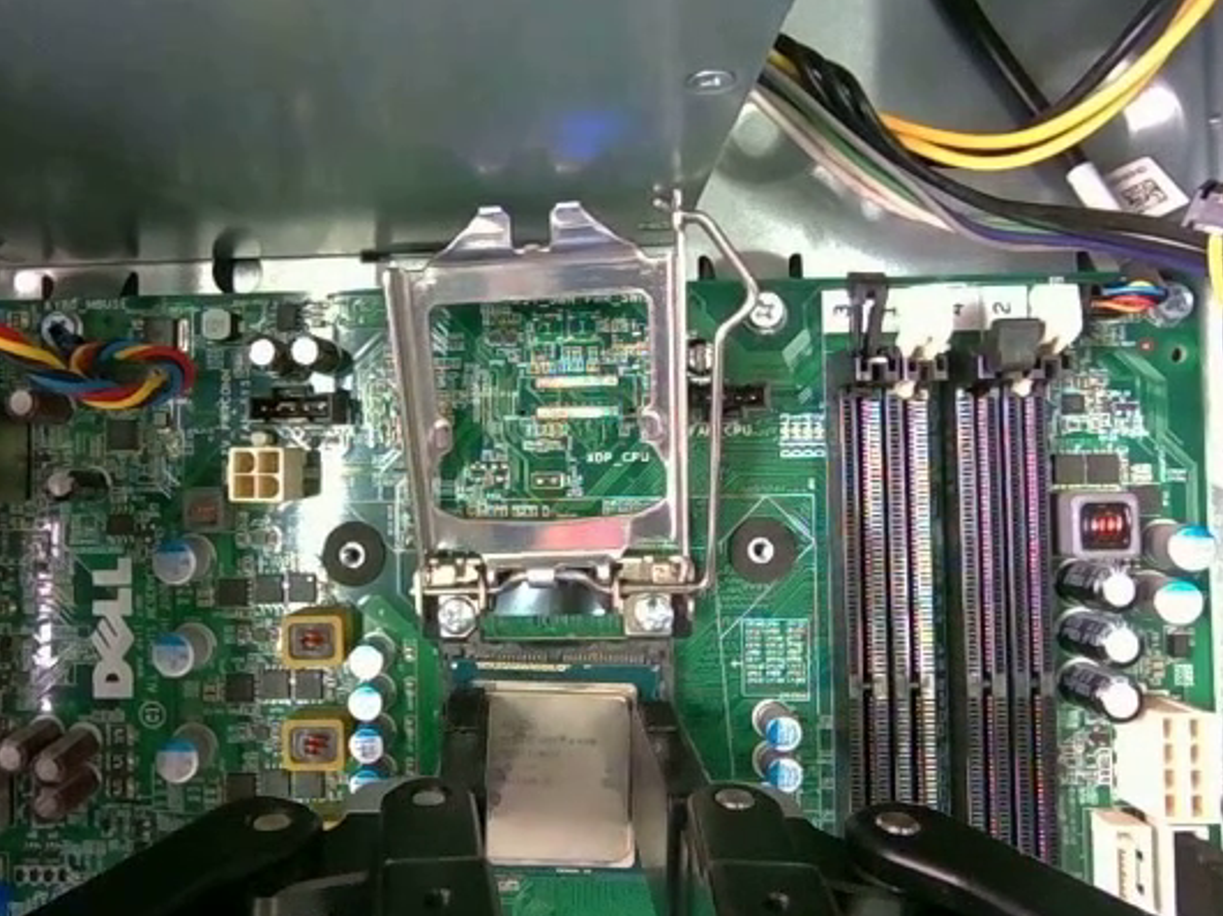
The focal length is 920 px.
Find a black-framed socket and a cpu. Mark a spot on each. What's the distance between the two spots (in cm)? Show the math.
Black-framed socket: at (554, 663), depth ≈ 16.5 cm
Cpu: at (571, 767), depth ≈ 16.2 cm
Gap across the image ≈ 1.8 cm
Depth gap = 16.5 - 16.2 = 0.3 cm
Straight-line distance = √(gap across the image² + depth gap²) = √(1.8² + 0.3²) = 1.8 cm
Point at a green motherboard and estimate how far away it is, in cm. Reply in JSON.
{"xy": [141, 635], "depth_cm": 17.3}
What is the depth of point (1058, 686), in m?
0.163
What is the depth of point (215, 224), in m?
0.156
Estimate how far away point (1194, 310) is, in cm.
16.4
